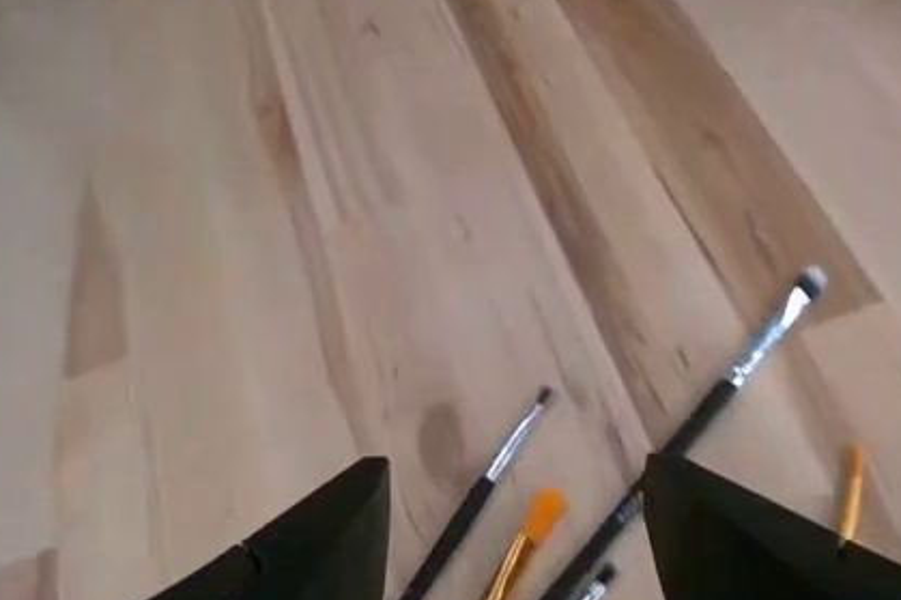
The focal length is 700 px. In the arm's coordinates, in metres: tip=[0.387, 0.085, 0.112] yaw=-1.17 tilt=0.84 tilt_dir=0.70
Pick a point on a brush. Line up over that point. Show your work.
Brush: pixel (547, 506)
Spot straight below the gripper: (619, 579)
Error right in the image ≈ -0.022 m
Error up in the image ≈ 0.023 m
Image right, in the arm's axes = (cos(yaw), sin(yaw)) = (cos(-1.17), sin(-1.17)) = (0.390, -0.921)
Image up, in the arm's axes = (-sin(yaw), cos(yaw)) = (0.921, 0.390)
Move = error right × image right + error up × image up = -0.022 × (0.390, -0.921) + 0.023 × (0.921, 0.390) = (0.013, 0.029) m
Goal = tip + move = (0.387, 0.085) + (0.013, 0.029) = (0.400, 0.114) m
Distance to move = √(0.013² + 0.029²) = 0.032 m
Lined up before the move (within 0.02 m)? 0.032 ≥ 0.02, so no
